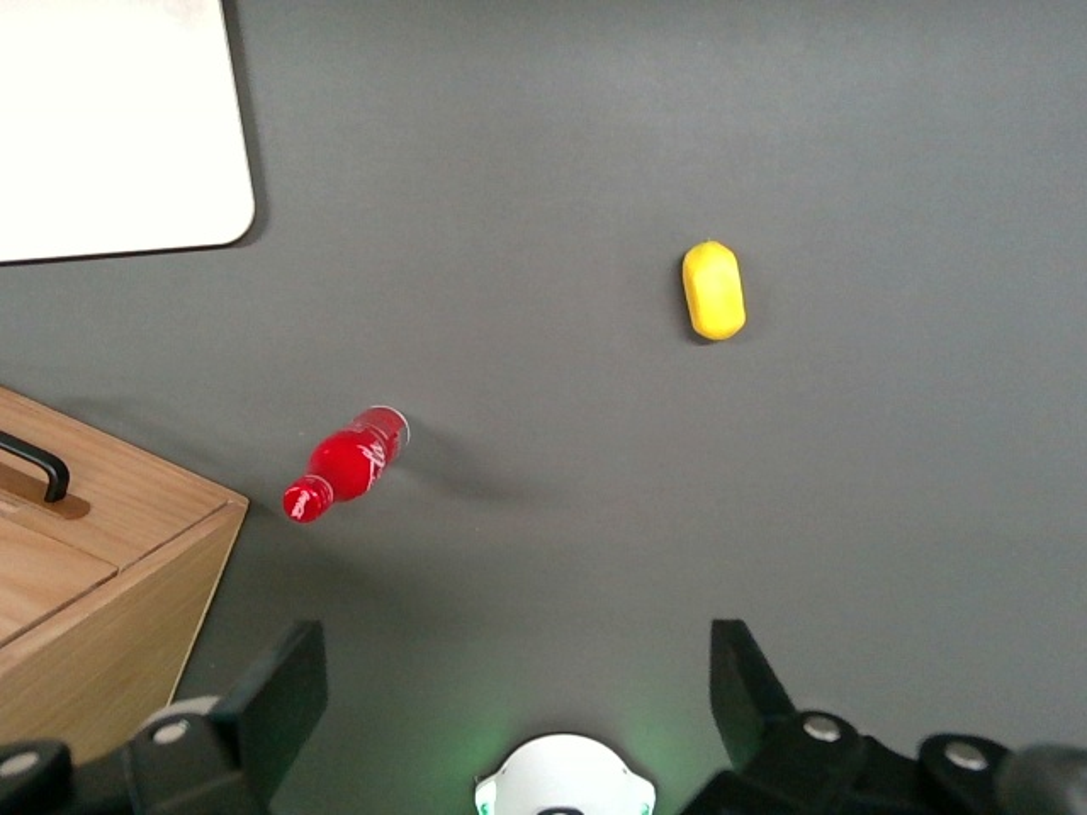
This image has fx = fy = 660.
From the camera's point of view, is the cabinet or the lemon farther away? -> lemon
I'd like the real length of the lemon, please. Give it in mm. No need to be exact. Leave out the unit. -> 82
Where along the depth axis is the tray, counting from the camera (mm)? No need to be exact. Leave out the unit. -> 562
How wide should I open the fingers to get around the lemon (mm)? No need to be exact. Leave out the unit. -> 47
Any idea how far the lemon at x=714, y=289 is from the bottle at x=349, y=464 (mm)? No need to be exact. Leave out the unit. -> 320
